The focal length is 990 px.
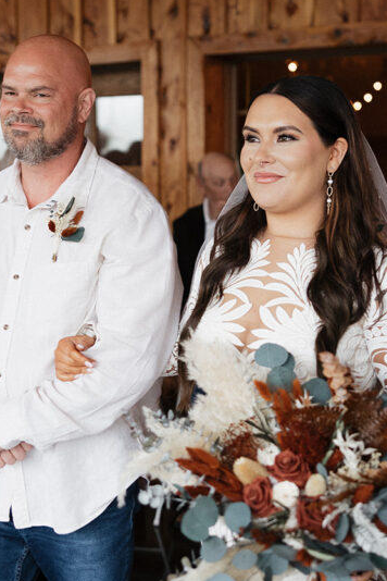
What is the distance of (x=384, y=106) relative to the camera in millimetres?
21774

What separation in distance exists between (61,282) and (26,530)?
591 millimetres

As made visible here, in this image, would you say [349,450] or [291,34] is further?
[291,34]

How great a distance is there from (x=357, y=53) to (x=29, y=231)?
496cm

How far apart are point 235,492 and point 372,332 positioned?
58cm

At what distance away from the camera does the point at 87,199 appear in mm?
2429

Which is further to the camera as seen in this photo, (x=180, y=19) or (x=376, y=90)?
(x=376, y=90)

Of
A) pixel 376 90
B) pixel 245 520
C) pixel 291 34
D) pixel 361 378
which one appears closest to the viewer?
pixel 245 520

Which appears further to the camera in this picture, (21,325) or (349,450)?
(21,325)

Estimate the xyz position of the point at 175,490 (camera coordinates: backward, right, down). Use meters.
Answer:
(-1.84, -0.03, 0.37)

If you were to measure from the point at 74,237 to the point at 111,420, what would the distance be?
0.44 m

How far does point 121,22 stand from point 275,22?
1.32m

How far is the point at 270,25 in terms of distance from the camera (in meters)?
6.85

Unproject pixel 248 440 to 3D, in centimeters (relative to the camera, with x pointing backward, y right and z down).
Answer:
(-180, 10, 27)

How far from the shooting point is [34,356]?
7.64 ft

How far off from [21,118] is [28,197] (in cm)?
20

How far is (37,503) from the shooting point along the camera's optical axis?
228 cm

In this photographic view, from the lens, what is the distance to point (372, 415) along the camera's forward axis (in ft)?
5.74

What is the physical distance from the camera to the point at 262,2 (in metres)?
6.85

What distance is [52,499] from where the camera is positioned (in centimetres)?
227

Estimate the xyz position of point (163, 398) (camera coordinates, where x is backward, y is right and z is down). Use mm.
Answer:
(-5219, -158, 574)

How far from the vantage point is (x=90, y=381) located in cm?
224

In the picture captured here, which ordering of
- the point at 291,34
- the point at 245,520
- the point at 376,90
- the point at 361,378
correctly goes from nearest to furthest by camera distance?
the point at 245,520
the point at 361,378
the point at 291,34
the point at 376,90
